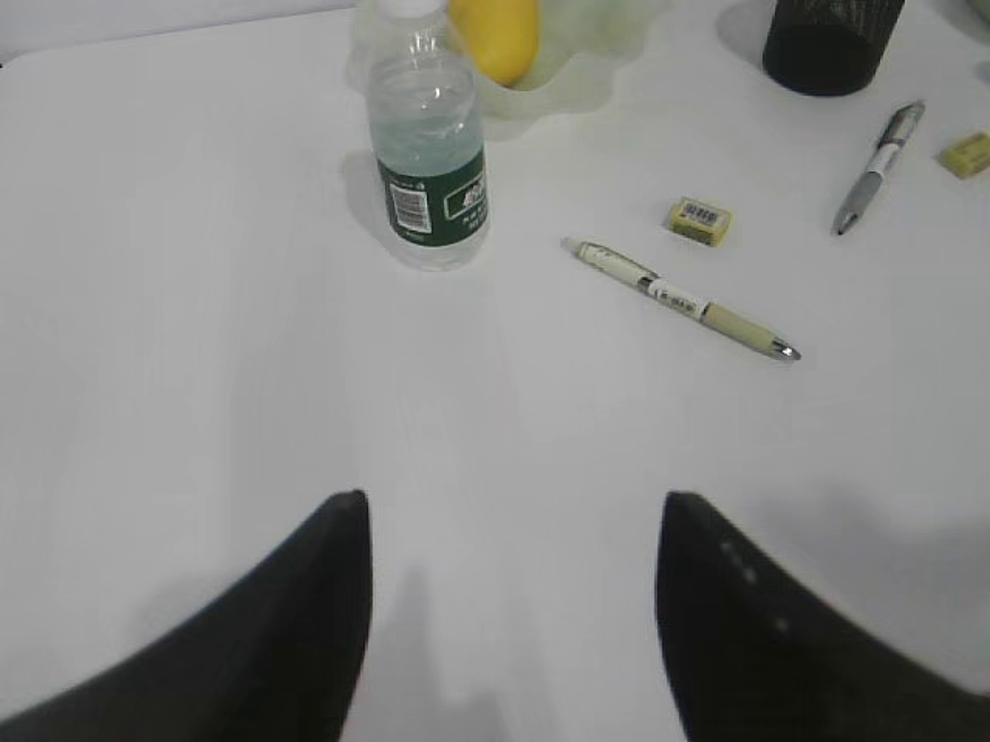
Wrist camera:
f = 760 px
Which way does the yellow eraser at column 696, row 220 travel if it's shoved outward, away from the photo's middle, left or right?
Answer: Right.
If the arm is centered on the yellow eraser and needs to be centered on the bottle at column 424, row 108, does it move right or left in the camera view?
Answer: Left.
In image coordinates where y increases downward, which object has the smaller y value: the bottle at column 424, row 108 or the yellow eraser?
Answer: The bottle.
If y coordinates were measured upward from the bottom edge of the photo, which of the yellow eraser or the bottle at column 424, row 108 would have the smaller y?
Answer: The yellow eraser.
